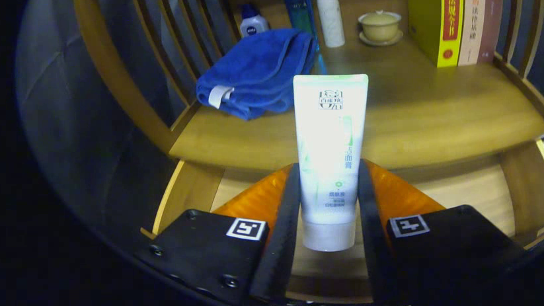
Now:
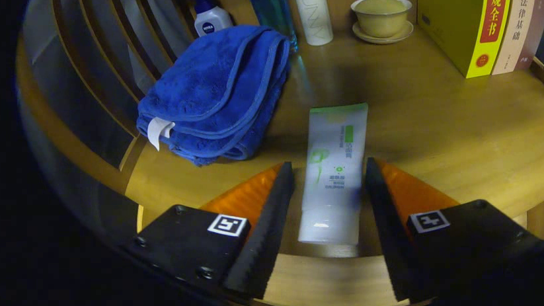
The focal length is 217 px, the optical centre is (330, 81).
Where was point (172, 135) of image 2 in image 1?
[232, 96]
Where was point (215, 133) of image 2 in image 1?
[268, 90]
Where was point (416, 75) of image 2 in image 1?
[402, 65]
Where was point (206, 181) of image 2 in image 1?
[254, 129]
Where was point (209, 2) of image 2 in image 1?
[254, 11]
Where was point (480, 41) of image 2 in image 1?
[443, 39]
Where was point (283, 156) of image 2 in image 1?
hidden
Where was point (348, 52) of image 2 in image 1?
[355, 51]
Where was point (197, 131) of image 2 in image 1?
[254, 91]
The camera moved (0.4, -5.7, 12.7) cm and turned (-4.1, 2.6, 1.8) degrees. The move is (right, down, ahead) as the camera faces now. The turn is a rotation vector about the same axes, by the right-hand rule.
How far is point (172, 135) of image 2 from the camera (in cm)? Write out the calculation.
Same point in image 1: (232, 96)
Lens distortion: too large to triangulate
Depth ≈ 17.8 cm
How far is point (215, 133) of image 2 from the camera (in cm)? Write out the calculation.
Same point in image 1: (268, 90)
Lens distortion: too large to triangulate
Depth ≈ 17.4 cm
